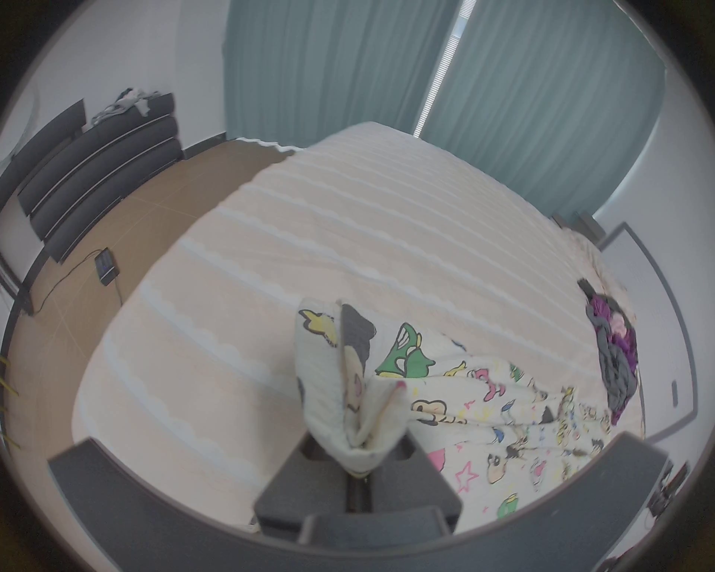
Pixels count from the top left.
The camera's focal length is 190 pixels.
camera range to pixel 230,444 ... 11cm.
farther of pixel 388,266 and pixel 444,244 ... Pixel 444,244.
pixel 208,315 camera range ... 16cm.
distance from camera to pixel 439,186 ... 48cm.
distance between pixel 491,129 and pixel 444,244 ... 139cm.
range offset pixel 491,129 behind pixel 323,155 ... 48cm.
